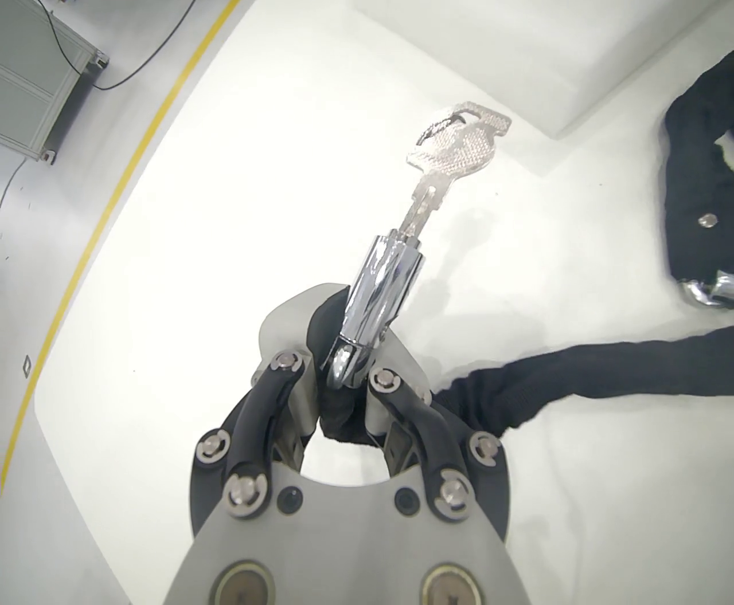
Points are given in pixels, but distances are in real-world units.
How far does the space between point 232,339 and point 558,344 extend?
0.656 feet

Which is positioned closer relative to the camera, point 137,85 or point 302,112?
point 302,112

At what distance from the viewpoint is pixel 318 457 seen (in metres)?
0.165

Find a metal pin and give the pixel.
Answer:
[709,289]

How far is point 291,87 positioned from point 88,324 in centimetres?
29.6

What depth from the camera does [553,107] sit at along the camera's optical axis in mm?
130

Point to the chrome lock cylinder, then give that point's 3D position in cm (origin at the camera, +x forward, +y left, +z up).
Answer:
[381, 287], at (8.6, -1.0, 0.6)

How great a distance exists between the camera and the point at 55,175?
188.1 cm

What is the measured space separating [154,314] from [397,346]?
22.7cm

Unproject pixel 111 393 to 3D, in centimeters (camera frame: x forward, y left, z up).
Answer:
(23.7, 21.7, -7.8)

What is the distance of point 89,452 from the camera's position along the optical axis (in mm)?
240

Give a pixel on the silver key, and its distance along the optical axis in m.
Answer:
(459, 143), 0.082 m

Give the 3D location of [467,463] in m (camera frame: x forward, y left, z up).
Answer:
(0.067, -0.029, -0.039)

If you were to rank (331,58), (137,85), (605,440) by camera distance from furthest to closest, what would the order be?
1. (137,85)
2. (331,58)
3. (605,440)

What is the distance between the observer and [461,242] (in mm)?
154

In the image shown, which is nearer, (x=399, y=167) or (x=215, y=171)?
(x=399, y=167)

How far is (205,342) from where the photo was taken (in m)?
0.207

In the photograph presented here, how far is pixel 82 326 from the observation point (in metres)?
0.267

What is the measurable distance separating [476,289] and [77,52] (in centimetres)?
325.0

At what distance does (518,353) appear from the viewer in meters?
0.137
